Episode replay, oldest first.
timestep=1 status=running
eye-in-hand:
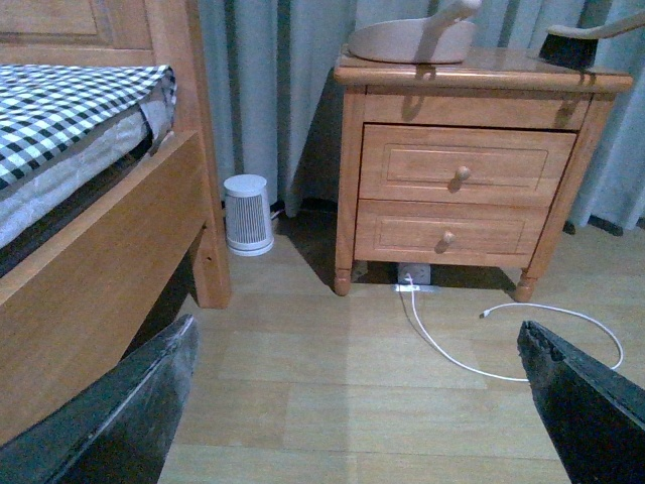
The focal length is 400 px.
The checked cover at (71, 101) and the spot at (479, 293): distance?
The checked cover at (71, 101) and the spot at (479, 293) are 33.5 inches apart.

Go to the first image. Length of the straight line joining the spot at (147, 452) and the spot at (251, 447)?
The segment joining the spot at (147, 452) and the spot at (251, 447) has a length of 24.6 inches.

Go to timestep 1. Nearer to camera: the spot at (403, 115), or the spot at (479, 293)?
Between the spot at (403, 115) and the spot at (479, 293), the one more in the foreground is the spot at (403, 115).

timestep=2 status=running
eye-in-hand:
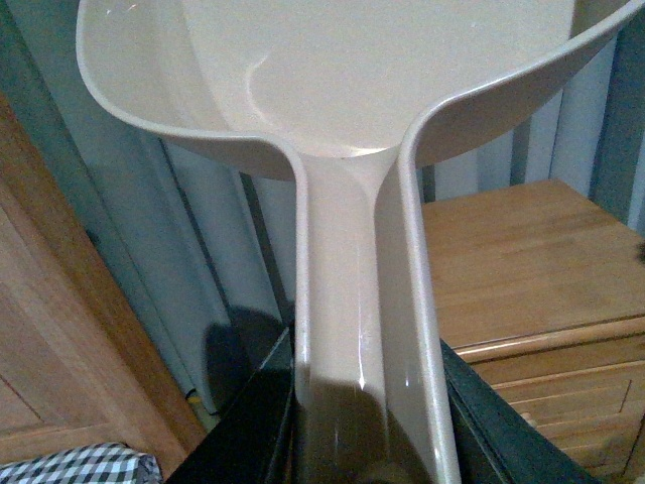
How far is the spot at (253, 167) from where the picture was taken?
The z-distance from the camera to the spot at (253, 167) is 5.0 inches.

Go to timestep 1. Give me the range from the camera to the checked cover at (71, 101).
The image puts the checked cover at (71, 101) at a depth of 16.9 inches.

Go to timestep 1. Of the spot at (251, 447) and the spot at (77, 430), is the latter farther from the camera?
No

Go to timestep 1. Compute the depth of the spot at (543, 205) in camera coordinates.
Measured from the camera, the spot at (543, 205) is 30.1 inches away.

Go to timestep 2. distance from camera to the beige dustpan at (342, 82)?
As far as I can tell, the beige dustpan at (342, 82) is 7.4 inches from the camera.

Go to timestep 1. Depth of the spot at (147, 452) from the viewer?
The distance between the lens and the spot at (147, 452) is 3.0 inches.

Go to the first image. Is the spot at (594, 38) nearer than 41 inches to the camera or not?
Yes

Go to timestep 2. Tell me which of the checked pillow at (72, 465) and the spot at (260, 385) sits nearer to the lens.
For the checked pillow at (72, 465) versus the spot at (260, 385), closer to the camera is the spot at (260, 385).

